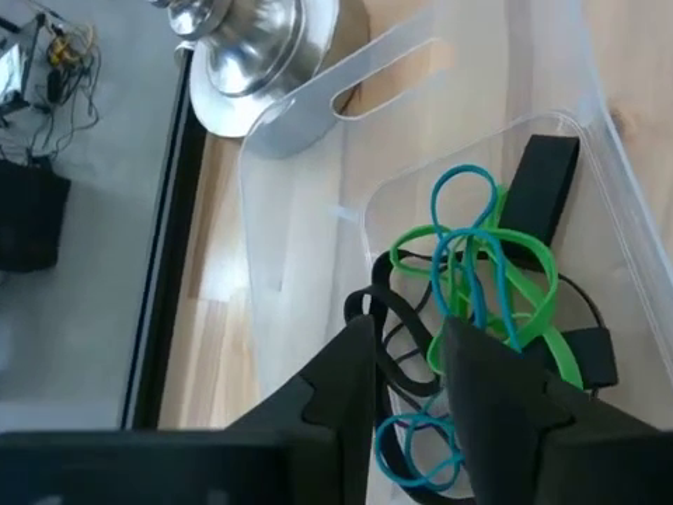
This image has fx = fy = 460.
- nearer of point column 597, row 140 and point column 443, row 170: point column 597, row 140
- closer to viewer point column 463, row 194 vs point column 181, row 229: point column 463, row 194
- camera range to point column 499, row 56 (inches): 8.9
